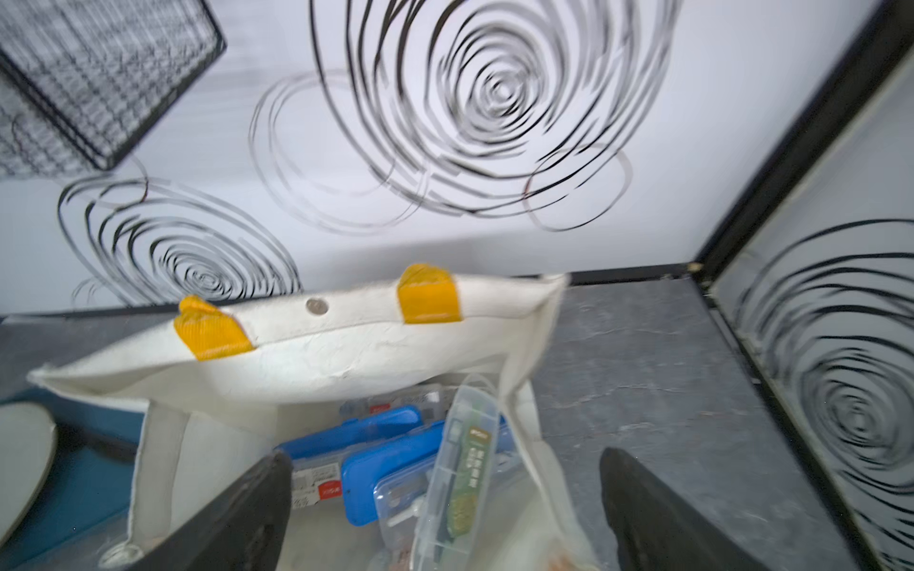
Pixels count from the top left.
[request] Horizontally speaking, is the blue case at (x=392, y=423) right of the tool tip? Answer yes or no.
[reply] No
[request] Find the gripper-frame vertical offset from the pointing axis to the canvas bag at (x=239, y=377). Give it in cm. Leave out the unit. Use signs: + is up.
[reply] -7
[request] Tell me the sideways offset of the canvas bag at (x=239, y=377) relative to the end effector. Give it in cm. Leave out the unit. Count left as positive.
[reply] +15
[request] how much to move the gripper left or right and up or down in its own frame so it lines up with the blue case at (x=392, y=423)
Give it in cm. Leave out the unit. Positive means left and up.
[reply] [+5, -15]
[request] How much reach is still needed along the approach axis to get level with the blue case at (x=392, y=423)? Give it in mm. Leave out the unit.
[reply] 150
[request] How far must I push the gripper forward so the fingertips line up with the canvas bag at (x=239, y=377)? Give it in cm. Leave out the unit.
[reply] 11
